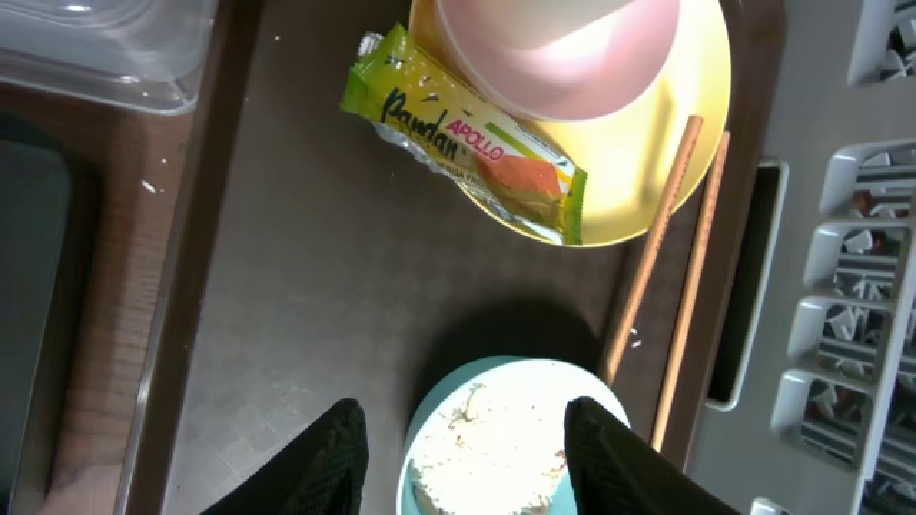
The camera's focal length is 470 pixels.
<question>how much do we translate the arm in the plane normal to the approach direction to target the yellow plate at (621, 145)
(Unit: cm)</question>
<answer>Roughly 9.0 centimeters to the right and 1.4 centimeters up.</answer>
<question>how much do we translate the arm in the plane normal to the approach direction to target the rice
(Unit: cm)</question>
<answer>Roughly 1.5 centimeters to the right and 13.6 centimeters down.</answer>
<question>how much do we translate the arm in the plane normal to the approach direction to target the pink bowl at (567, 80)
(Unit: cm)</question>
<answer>Roughly 4.9 centimeters to the right and 5.1 centimeters up.</answer>
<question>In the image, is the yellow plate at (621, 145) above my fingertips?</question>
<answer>Yes.</answer>
